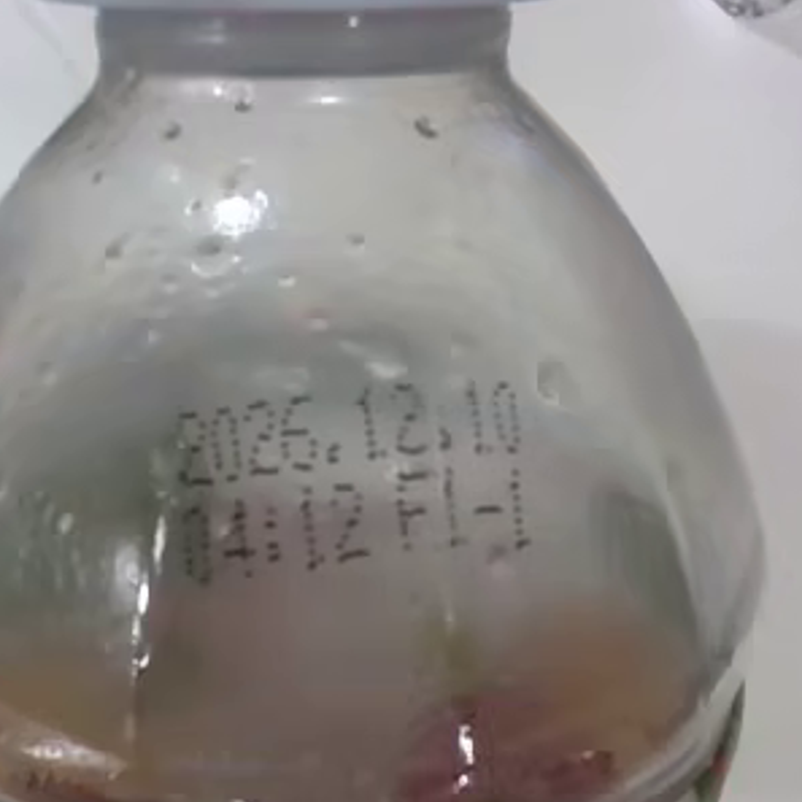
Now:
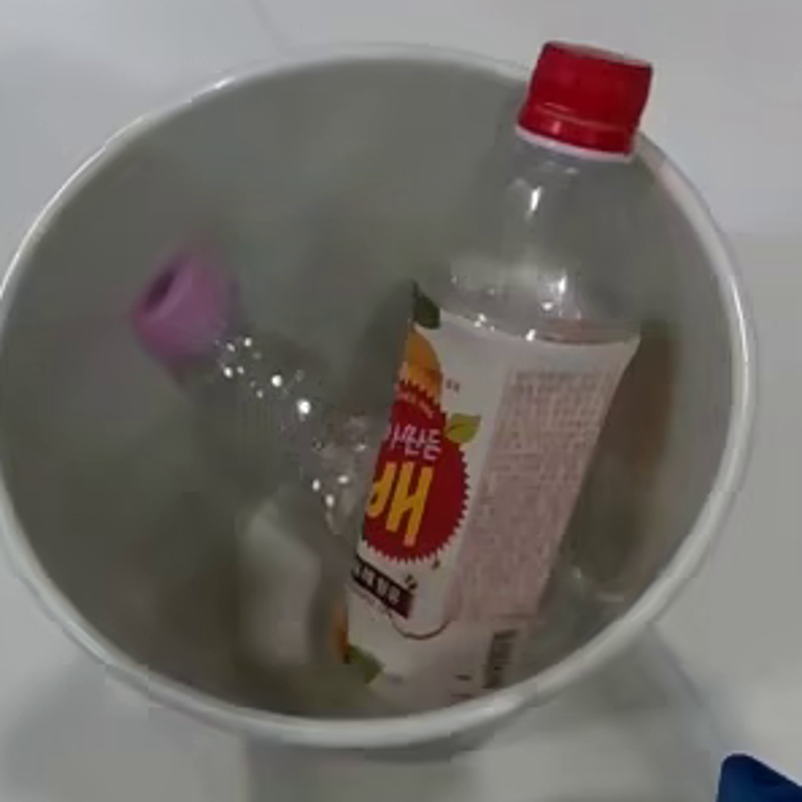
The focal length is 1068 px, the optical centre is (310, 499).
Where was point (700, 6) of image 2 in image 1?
[560, 84]
